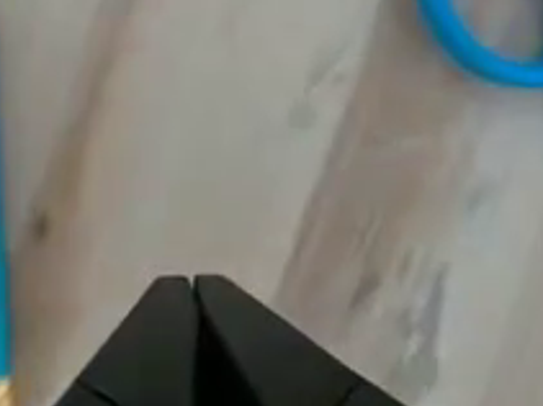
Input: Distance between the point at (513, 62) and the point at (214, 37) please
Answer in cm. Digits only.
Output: 5.3
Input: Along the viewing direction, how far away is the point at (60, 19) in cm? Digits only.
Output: 13.5
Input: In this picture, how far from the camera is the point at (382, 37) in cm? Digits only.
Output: 15.5
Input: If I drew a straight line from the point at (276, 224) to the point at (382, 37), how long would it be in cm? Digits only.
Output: 3.9
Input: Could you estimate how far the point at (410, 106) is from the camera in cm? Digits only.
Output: 15.9
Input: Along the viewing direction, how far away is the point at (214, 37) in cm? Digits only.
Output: 14.4
